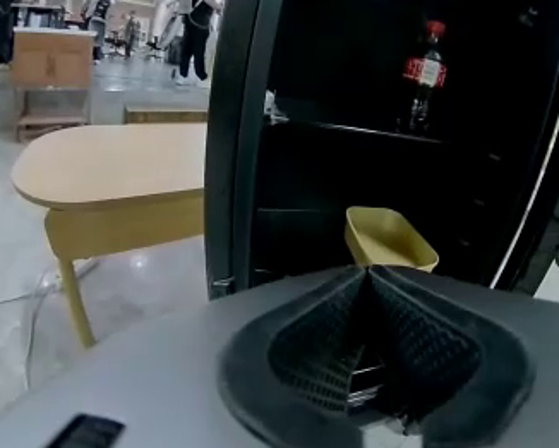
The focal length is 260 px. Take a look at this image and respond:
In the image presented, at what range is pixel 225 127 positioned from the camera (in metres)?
0.165

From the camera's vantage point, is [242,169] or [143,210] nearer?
[242,169]

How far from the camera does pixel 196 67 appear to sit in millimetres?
2697

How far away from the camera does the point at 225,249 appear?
220 millimetres

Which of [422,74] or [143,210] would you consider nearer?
[422,74]

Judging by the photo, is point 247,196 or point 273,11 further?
point 247,196

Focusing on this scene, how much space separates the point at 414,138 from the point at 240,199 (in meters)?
0.195

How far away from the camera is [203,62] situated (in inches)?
104.56

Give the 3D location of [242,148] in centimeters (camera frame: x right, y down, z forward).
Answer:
(-2.6, -4.9, 17.4)

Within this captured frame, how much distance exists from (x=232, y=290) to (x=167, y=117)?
2086 millimetres

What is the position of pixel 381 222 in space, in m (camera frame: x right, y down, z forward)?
(0.164, 0.003, 0.411)

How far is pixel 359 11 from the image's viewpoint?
23.9 cm

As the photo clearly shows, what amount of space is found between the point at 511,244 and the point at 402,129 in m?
0.215

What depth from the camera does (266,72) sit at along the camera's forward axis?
146mm

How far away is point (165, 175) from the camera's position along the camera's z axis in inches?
23.04

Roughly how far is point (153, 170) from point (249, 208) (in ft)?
1.595

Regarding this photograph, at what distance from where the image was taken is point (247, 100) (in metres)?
0.156
